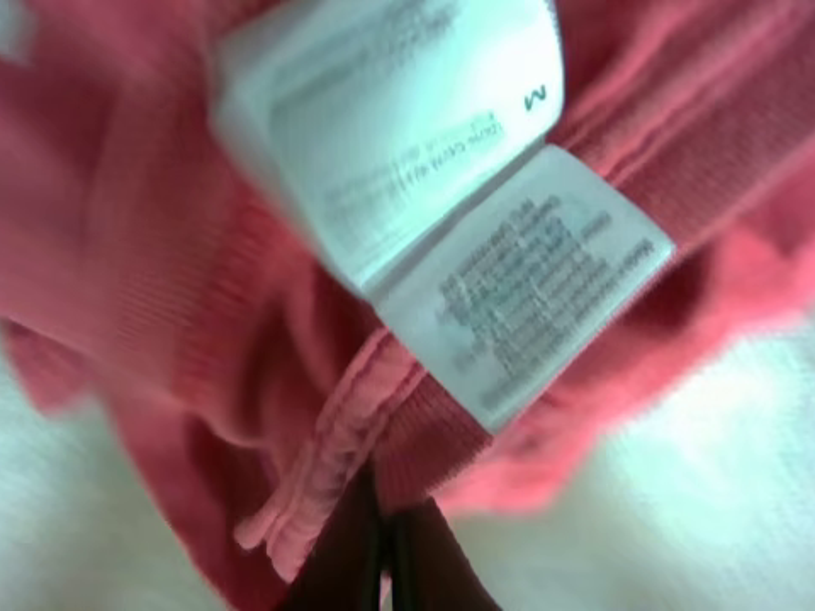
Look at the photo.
Gripper-view vertical move to the red cloth at x=92, y=263: up
the red cloth at x=92, y=263 L-R distance from jaws: left: 8 centimeters
the red cloth at x=92, y=263 distance along gripper axis: 6 centimeters
